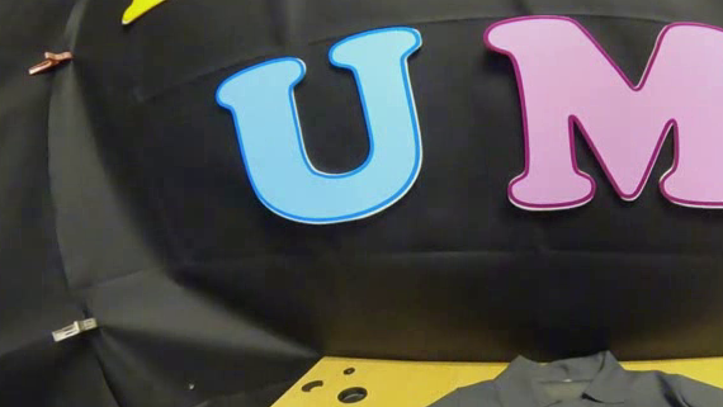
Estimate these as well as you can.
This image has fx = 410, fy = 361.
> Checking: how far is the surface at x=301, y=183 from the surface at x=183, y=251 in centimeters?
about 32.6 cm
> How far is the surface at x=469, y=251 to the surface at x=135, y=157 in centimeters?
about 68.8 cm
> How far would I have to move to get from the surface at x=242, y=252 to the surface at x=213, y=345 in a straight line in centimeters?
about 25.0 cm
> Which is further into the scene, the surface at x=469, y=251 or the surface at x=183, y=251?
the surface at x=183, y=251
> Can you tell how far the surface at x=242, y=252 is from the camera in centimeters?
about 72.4 cm
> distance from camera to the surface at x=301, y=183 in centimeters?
about 63.7 cm
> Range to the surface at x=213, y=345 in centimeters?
about 77.0 cm
